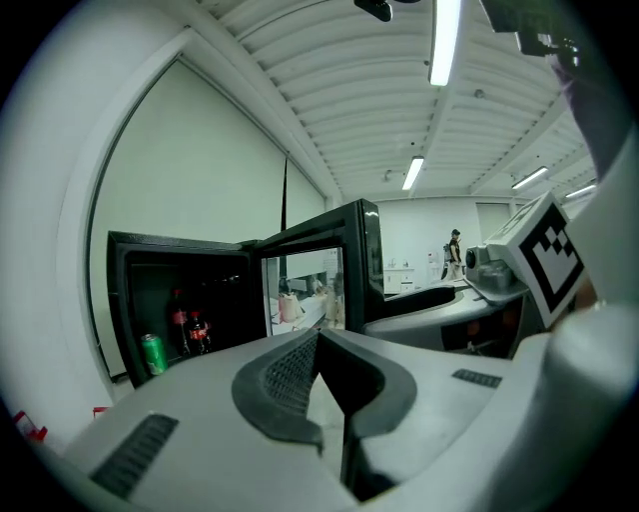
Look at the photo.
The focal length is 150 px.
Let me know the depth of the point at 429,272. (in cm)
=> 381 centimetres.
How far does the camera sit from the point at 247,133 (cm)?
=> Estimated at 130 centimetres.
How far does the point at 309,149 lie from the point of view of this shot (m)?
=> The point at 309,149 sits about 2.26 metres away.
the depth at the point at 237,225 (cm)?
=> Depth: 129 centimetres.
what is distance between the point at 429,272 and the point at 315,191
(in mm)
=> Approximately 3880 millimetres.
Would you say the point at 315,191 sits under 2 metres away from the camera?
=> No.
